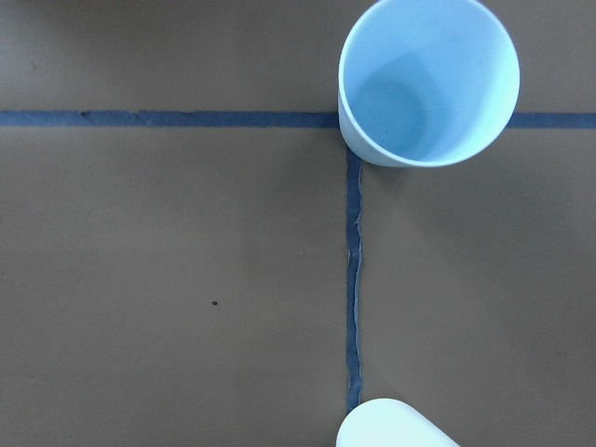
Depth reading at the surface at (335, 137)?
10.3 inches
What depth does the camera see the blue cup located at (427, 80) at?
9.7 inches
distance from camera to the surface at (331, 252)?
10.3 inches
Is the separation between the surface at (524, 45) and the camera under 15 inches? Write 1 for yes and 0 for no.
1
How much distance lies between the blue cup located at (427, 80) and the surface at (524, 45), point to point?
2.9 inches
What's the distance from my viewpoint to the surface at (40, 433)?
10.2 inches
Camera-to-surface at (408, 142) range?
10.2 inches
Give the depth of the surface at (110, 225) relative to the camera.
10.2 inches
